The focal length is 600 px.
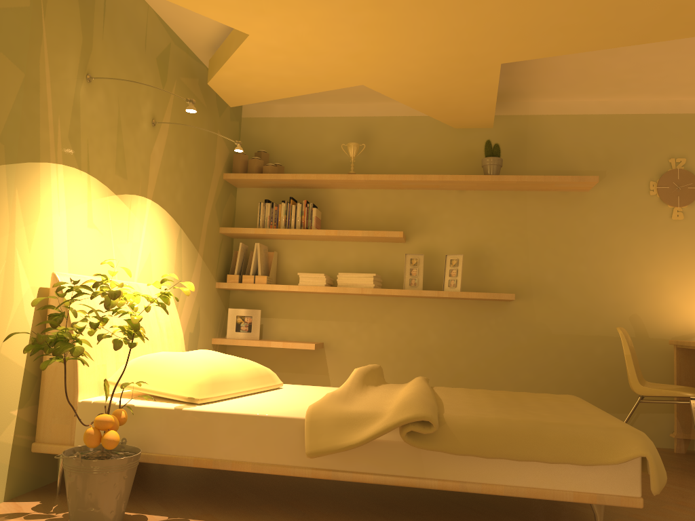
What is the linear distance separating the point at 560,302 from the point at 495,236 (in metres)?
0.64

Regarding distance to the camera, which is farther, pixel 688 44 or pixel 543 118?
pixel 543 118

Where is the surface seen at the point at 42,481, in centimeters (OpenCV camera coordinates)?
(-127, 93, 251)

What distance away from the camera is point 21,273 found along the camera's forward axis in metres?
2.35

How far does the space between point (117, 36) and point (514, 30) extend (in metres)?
1.93

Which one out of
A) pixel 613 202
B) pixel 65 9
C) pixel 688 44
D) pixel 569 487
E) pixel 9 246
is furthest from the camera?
pixel 613 202

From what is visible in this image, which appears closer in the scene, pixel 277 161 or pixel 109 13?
pixel 109 13

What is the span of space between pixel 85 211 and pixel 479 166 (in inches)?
109

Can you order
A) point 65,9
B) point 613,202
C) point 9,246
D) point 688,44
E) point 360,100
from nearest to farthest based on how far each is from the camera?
point 9,246
point 65,9
point 688,44
point 613,202
point 360,100

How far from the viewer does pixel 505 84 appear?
4107mm

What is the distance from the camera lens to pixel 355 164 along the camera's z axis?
4.56 metres

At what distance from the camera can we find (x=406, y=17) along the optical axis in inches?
109

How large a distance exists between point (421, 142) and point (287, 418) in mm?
2800

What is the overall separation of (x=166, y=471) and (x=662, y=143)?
12.5ft

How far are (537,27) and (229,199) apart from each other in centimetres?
255

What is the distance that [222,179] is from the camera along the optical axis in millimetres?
4399

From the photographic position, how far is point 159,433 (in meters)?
2.31

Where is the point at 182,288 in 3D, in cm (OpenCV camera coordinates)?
(-65, 11, 238)

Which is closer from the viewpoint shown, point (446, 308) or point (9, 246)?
point (9, 246)

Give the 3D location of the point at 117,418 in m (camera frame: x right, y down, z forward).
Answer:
(-0.82, 0.56, 2.13)

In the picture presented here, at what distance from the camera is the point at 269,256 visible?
14.9 feet

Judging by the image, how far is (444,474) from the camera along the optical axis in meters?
2.13

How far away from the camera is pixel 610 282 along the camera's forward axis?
418 cm
